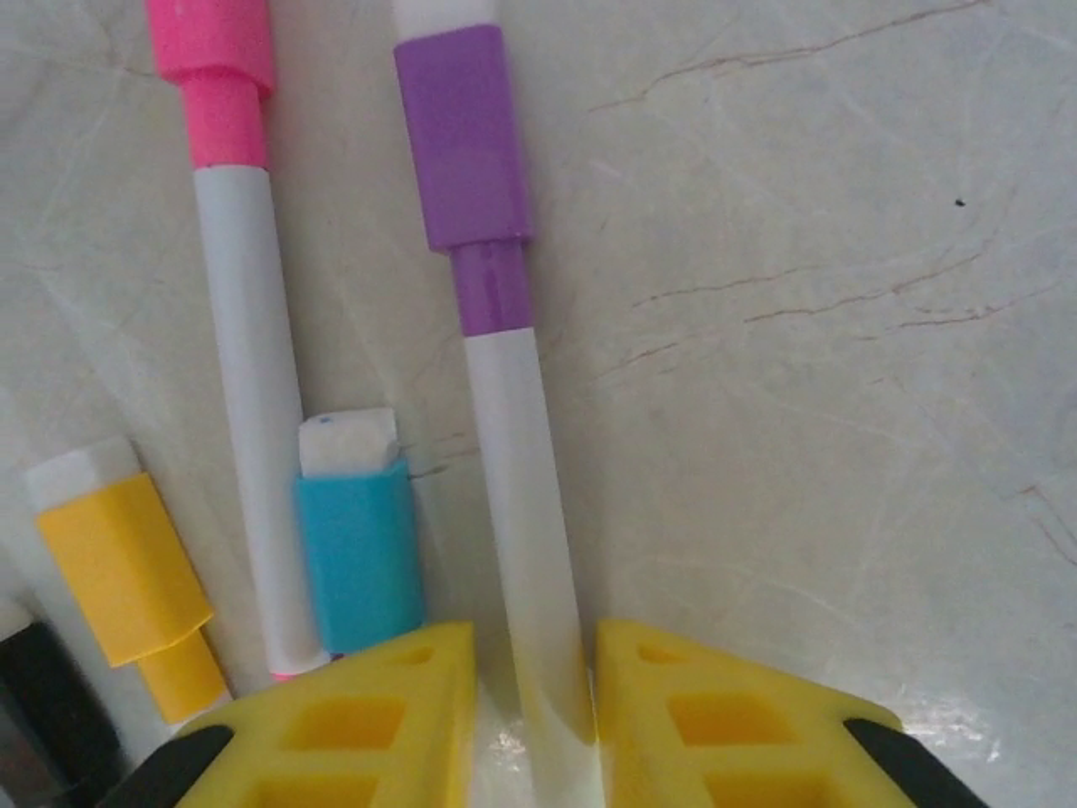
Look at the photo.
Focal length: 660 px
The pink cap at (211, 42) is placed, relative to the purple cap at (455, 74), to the left in this shot.
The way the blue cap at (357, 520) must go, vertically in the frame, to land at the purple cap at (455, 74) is up.
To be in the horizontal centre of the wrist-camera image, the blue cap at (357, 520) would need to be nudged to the right.
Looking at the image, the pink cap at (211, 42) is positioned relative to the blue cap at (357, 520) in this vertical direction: up.
